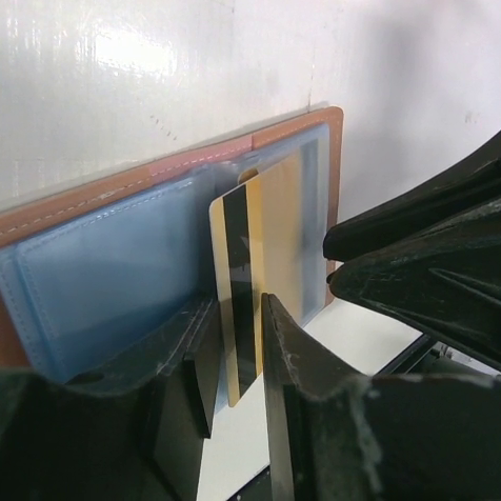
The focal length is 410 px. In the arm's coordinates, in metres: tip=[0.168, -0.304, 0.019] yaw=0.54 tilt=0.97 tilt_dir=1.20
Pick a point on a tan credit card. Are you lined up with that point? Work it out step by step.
Tan credit card: at (257, 219)
Going straight down, the gripper lands at: (238, 297)
Gap right in the picture ≈ 0.010 m
Gap up in the picture ≈ 0.028 m
Picture right, in the arm's axes = (cos(yaw), sin(yaw)) = (cos(0.54), sin(0.54)) = (0.858, 0.514)
Picture up, in the arm's axes = (-sin(yaw), cos(yaw)) = (-0.514, 0.858)
Move = gap right × picture right + gap up × picture up = 0.010 × (0.858, 0.514) + 0.028 × (-0.514, 0.858) = (-0.006, 0.029) m
New position = tip + move = (0.168, -0.304) + (-0.006, 0.029) = (0.162, -0.275) m
Length of the move = √((-0.006)² + 0.029²) = 0.030 m
Lined up (within 0.02 m)? 0.030 ≥ 0.02, so no
